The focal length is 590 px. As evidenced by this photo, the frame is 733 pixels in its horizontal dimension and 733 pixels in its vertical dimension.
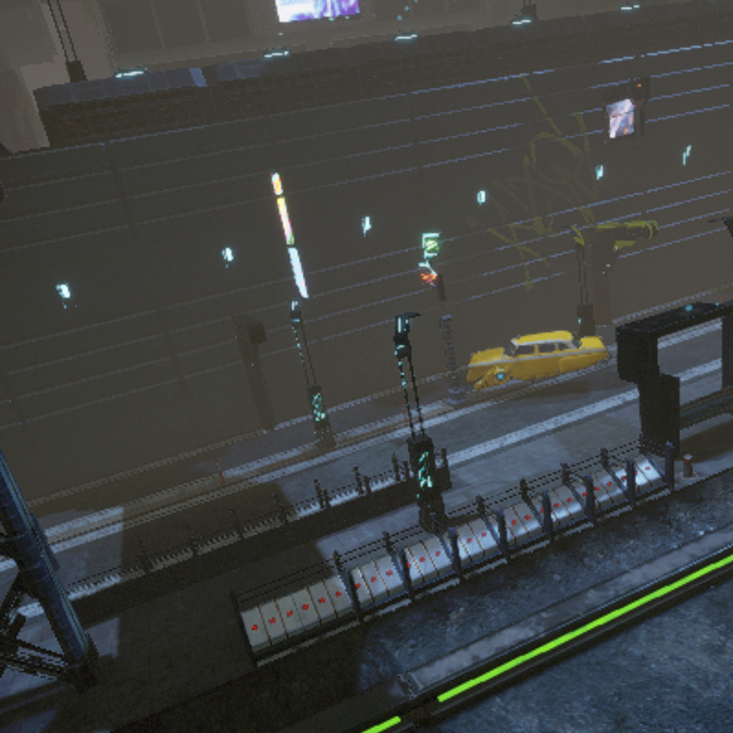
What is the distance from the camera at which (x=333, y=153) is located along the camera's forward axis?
2470 centimetres

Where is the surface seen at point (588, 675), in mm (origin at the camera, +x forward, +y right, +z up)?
(10693, 4256, -5937)

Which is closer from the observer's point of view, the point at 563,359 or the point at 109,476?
the point at 563,359

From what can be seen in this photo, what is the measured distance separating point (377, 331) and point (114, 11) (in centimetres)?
2425

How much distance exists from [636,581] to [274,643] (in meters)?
7.64

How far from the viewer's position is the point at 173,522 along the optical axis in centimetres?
1816

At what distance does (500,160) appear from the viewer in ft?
89.9

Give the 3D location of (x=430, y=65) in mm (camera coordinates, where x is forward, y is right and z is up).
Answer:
(26254, 2695, 12457)

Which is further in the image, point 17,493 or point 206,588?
point 206,588

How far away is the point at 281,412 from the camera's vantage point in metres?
25.8

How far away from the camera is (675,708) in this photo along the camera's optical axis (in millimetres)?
9665

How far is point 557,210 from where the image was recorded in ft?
96.6

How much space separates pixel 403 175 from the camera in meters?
25.9

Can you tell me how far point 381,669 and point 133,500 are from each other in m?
12.6

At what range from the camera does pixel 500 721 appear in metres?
10.1

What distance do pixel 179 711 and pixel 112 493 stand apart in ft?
41.6

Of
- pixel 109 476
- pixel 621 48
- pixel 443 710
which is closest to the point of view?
pixel 443 710

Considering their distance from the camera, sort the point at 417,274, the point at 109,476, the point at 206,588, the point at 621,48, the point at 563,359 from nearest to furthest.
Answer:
the point at 206,588 < the point at 563,359 < the point at 109,476 < the point at 417,274 < the point at 621,48

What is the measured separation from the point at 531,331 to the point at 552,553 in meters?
18.1

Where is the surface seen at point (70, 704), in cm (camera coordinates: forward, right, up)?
(1107, -592, -679)

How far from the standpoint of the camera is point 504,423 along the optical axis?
20.7m

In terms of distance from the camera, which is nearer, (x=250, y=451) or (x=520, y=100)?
(x=250, y=451)

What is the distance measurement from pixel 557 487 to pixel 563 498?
1.08 ft
